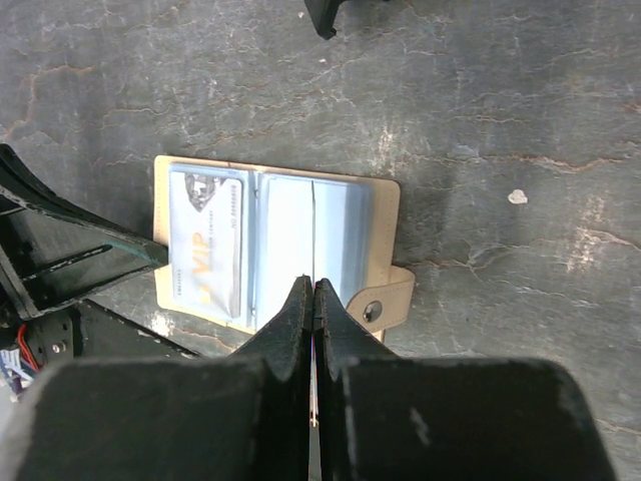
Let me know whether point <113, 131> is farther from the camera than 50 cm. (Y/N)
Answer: N.
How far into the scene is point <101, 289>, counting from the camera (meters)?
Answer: ~0.246 m.
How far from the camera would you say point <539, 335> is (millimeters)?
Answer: ~172 mm.
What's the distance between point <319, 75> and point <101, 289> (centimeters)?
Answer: ~18.5 cm.
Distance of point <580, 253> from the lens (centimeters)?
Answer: ~15.9 cm.
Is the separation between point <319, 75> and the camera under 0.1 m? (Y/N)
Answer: N.
